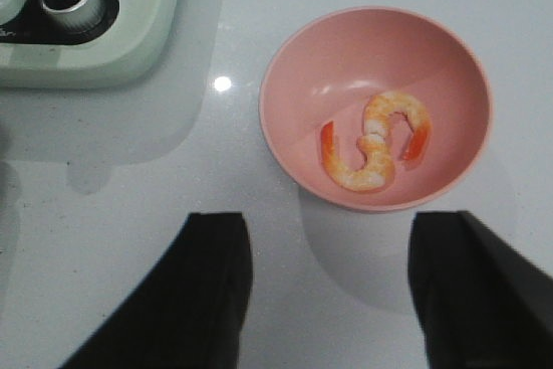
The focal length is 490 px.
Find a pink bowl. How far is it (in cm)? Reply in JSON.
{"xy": [353, 54], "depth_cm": 32.4}
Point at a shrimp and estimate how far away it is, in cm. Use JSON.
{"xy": [375, 175], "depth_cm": 29.5}
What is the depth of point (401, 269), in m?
0.293
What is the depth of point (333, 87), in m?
0.325
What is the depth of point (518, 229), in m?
0.300
